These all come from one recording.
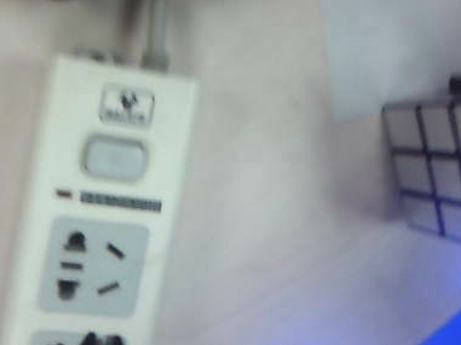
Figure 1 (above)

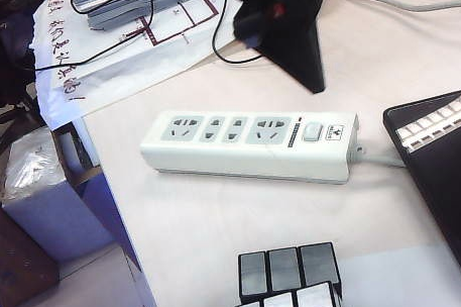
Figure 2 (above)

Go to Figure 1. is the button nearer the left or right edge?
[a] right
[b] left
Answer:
b
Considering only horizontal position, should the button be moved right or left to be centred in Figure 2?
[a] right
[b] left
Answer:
b
